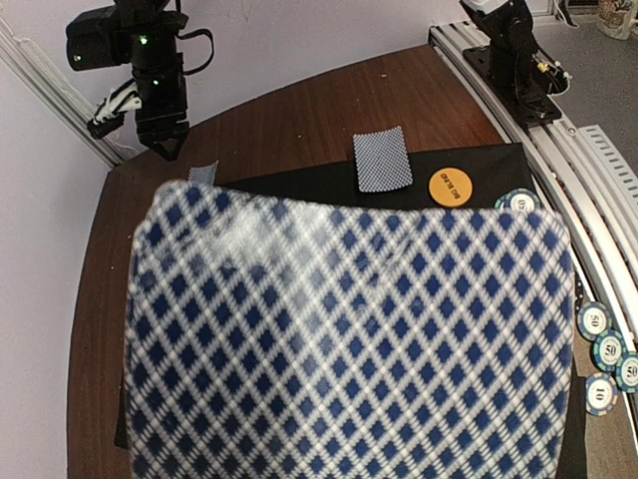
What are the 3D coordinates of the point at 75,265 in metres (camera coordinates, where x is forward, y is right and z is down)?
(0.489, -0.459, 0.030)

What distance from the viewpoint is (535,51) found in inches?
12.55

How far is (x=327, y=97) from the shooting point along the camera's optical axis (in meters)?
0.498

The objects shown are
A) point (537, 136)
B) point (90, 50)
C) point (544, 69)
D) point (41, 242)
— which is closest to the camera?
point (90, 50)

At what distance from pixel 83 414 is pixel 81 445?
4.7cm

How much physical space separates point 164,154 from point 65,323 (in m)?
0.335

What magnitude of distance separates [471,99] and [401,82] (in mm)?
114

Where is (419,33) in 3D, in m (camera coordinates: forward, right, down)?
(0.523, 0.169, -0.402)

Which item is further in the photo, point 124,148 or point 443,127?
point 124,148

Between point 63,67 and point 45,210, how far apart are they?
287 mm

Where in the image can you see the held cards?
[349, 339]

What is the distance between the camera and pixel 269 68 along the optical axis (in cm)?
53.9

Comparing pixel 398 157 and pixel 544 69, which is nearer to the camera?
pixel 398 157

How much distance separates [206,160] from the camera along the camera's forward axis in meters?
0.509

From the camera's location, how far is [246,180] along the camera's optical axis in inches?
17.59

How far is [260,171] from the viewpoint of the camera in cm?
45.7

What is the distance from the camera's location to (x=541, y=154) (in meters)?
0.346

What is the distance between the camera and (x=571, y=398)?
8.53 inches
